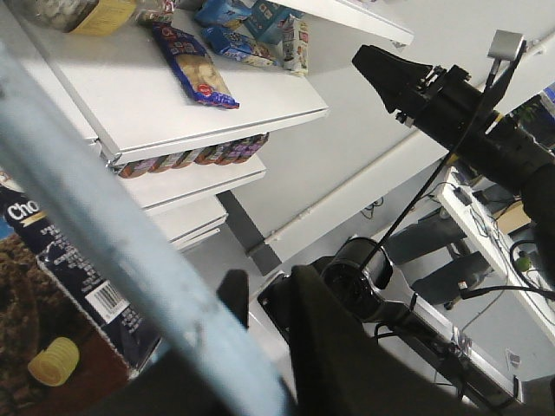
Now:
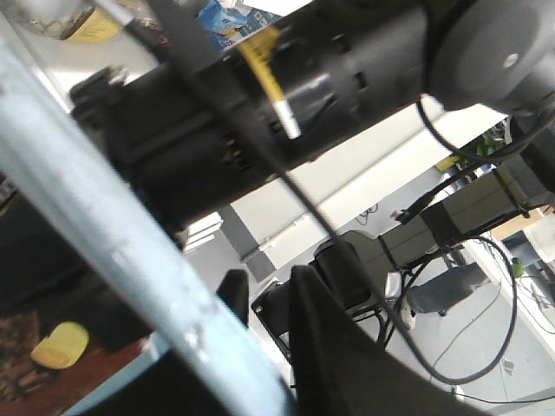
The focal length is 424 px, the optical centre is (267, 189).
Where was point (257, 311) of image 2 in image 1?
[263, 304]
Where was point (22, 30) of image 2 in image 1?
[26, 23]
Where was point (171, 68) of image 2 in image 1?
moved
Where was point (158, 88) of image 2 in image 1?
moved
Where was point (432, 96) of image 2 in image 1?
moved
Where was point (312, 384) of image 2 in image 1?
on the gripper
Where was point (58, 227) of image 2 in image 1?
moved
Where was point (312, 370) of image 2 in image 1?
on the gripper
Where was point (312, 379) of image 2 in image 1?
on the gripper
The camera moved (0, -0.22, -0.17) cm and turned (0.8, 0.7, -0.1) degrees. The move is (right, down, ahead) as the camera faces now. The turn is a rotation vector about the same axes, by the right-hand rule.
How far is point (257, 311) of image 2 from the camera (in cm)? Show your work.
Same point in image 1: (263, 304)
Lens distortion: small
With the camera's turn undone = (263, 304) rotated by (-0.8, -0.7, 0.1) degrees = (258, 310)
Parallax in x = 258 - 257 = 1 px, too small to triangulate
Depth by eye ≈ 57.9 cm
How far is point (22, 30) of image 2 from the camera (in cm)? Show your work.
Same point in image 1: (26, 23)
Lens distortion: small
With the camera's turn undone = (26, 23) rotated by (-0.8, -0.7, 0.1) degrees = (21, 28)
Parallax in y = 28 - 30 = -2 px, too small to triangulate
Depth by eye ≈ 65.9 cm
